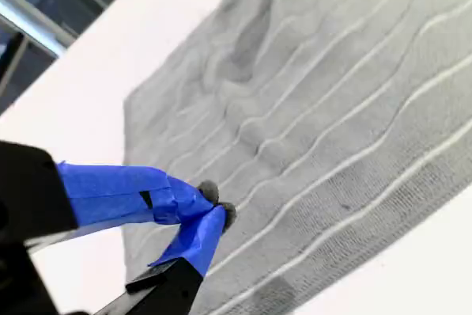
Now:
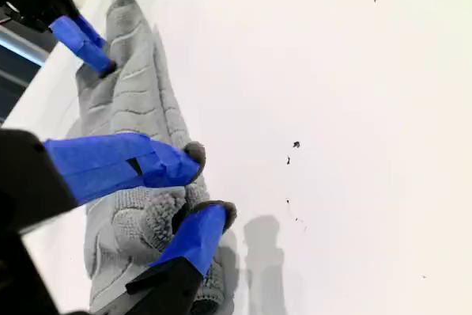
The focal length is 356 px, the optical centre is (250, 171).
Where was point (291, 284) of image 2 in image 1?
out of view
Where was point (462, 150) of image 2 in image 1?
out of view
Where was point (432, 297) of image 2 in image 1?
out of view
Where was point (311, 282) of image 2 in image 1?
out of view
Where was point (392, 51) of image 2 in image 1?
out of view
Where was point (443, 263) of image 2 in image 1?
out of view
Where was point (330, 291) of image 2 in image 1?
out of view
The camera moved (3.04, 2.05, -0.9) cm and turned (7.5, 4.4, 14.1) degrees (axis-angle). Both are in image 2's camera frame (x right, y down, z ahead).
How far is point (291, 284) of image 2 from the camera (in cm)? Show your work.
Same point in image 1: out of view, so can't triangulate
Depth by eye ≈ 13.9 cm
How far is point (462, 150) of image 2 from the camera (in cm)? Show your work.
Same point in image 1: out of view, so can't triangulate
Depth by eye ≈ 11.5 cm
